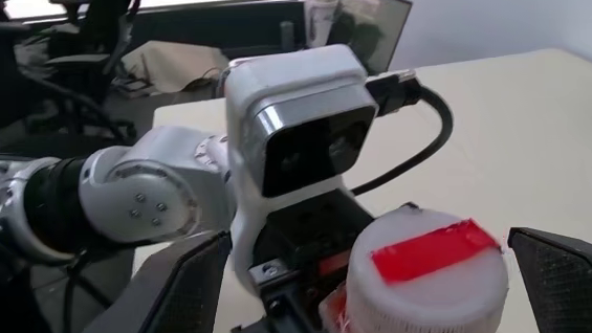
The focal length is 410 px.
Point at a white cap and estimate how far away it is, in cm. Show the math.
Location: (430, 325)
Edges: (348, 275), (500, 312)
Span in the image = √((500 - 348)² + (312 - 275)²) = 156 px
Physical span ≈ 3.9 cm
Depth = focal length · physical span / span in the image = 410 · 3.9 / 156 = 10.2 cm
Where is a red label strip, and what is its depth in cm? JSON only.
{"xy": [415, 257], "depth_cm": 10.6}
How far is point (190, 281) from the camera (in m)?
0.077
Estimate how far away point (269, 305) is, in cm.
15.0
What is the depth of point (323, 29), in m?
1.224
